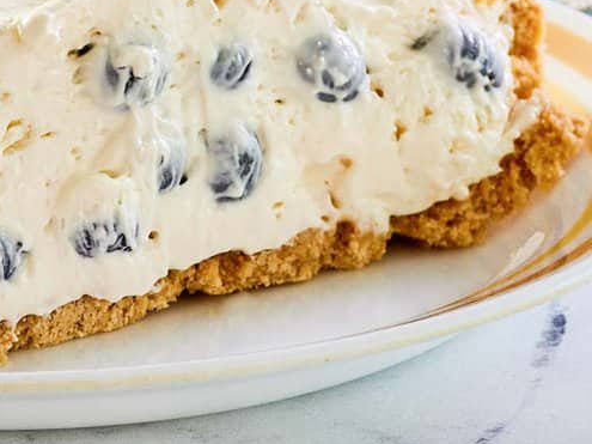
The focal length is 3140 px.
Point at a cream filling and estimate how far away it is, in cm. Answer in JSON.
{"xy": [65, 96], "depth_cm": 37.4}
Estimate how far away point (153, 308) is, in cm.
38.3
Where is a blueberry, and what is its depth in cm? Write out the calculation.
Position in the image: (467, 55)
Endpoints: (428, 30), (504, 81)
Size in pixels = sqrt((504 - 428)^2 + (81 - 30)^2) = 92 px
Physical size ≈ 1.1 cm
Depth = focal length * physical size / size in pixels = 3140 * 1.1 / 92 = 37.5 cm
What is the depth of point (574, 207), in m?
0.390
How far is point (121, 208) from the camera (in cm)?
37.8
